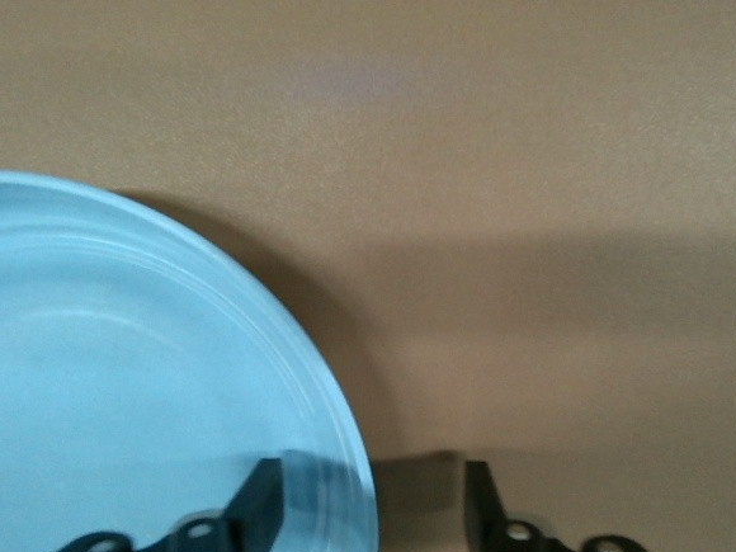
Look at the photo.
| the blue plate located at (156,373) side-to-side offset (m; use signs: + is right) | -0.069 |
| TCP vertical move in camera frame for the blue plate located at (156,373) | up |
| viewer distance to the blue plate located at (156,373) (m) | 0.153 |
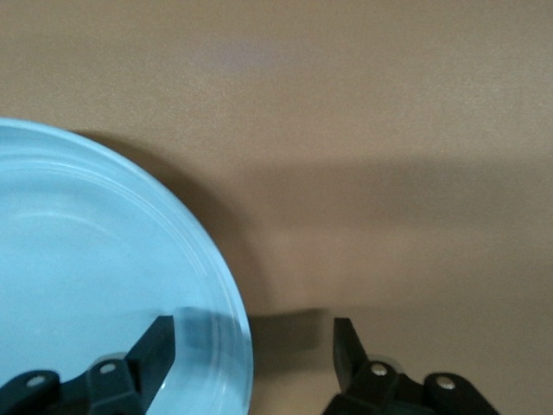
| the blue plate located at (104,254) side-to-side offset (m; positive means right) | -0.069 |
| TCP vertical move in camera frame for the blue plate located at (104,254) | up |
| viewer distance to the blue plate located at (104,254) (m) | 0.153 |
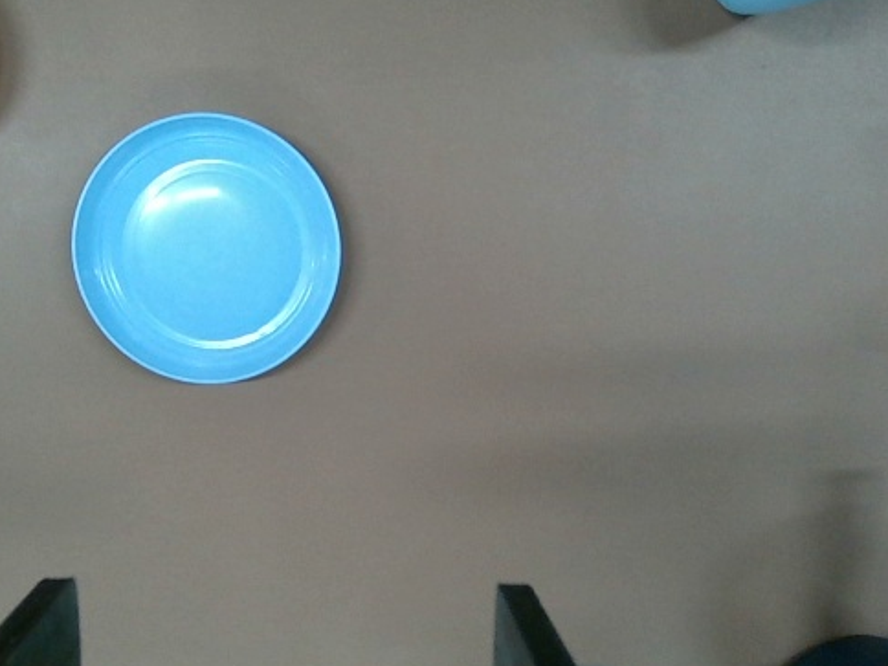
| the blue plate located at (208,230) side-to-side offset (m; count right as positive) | -0.086 |
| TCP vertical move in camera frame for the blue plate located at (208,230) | up |
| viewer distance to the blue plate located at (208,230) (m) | 0.540 |
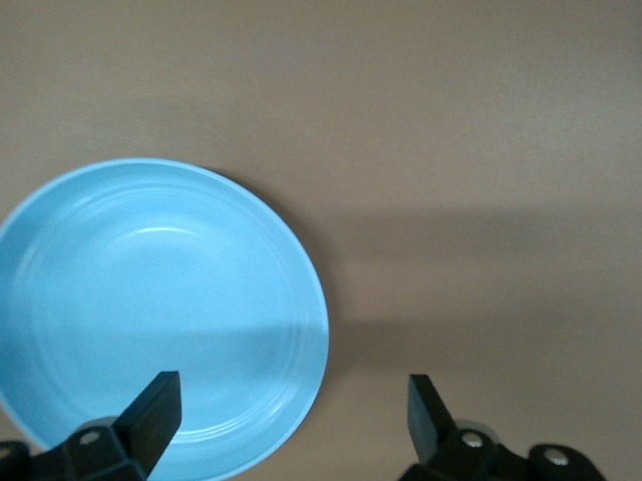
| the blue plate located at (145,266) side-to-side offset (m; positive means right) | -0.095 |
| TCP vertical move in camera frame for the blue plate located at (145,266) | up |
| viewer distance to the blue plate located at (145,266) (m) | 0.232 |
